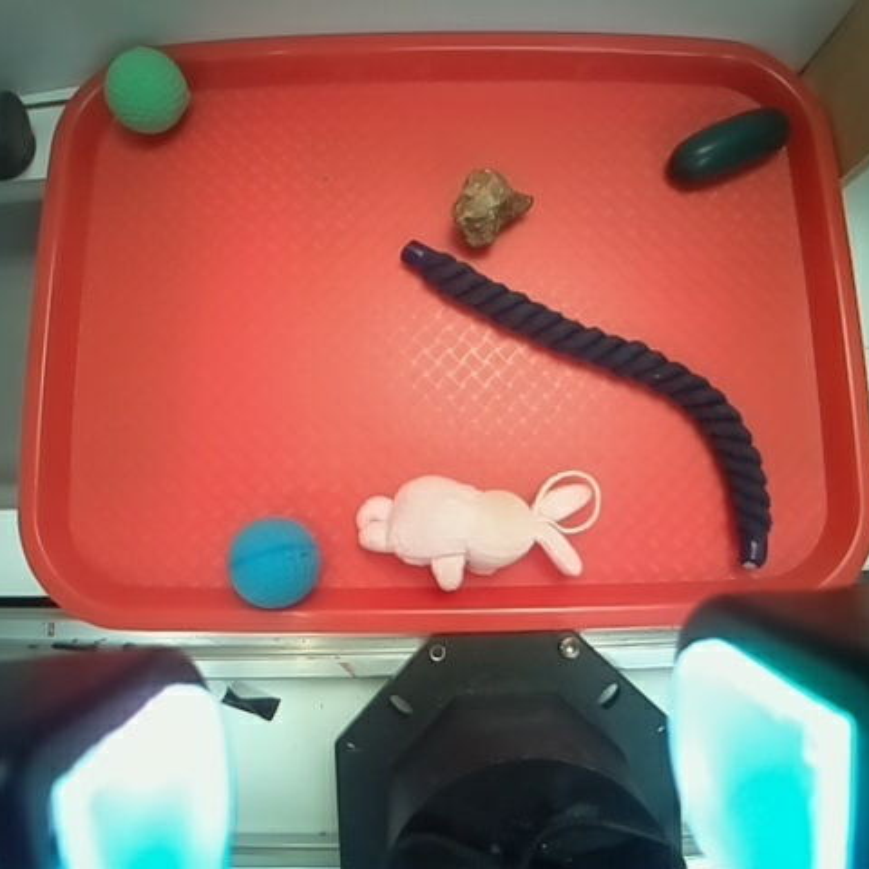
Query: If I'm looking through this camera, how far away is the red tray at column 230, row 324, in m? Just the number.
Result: 0.290
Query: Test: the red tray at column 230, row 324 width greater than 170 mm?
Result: Yes.
